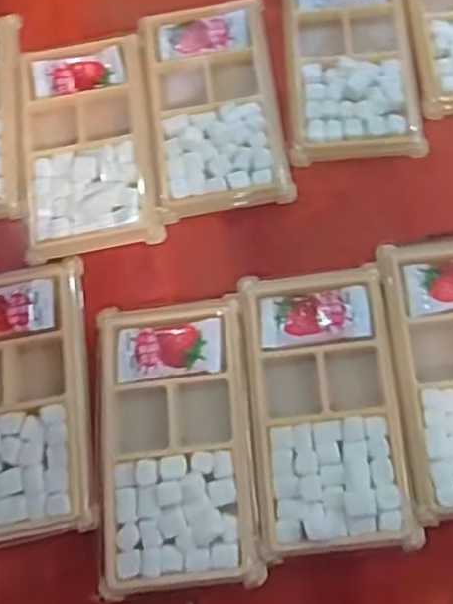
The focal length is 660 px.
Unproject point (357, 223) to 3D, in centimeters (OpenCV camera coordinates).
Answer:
(7.7, -4.8, 37.9)

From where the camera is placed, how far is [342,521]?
1.154ft

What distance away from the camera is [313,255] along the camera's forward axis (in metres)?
0.379

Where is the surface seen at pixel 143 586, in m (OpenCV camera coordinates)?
(-0.037, 0.130, 0.365)

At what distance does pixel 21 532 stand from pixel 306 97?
0.904 feet

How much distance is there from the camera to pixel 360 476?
0.351 m

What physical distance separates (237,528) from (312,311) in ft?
0.364

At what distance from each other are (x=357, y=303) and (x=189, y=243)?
102 mm

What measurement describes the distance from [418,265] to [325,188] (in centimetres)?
7.1

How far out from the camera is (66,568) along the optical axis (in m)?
0.379

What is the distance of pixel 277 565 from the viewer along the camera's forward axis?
365mm

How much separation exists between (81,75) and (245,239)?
0.150 metres

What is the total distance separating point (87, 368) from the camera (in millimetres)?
386

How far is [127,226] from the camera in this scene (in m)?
0.387

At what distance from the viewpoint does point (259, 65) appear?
390 mm

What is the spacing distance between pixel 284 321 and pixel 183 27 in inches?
7.70

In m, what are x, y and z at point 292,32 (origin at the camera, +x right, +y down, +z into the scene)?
(0.041, -0.169, 0.384)

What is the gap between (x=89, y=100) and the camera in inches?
15.59
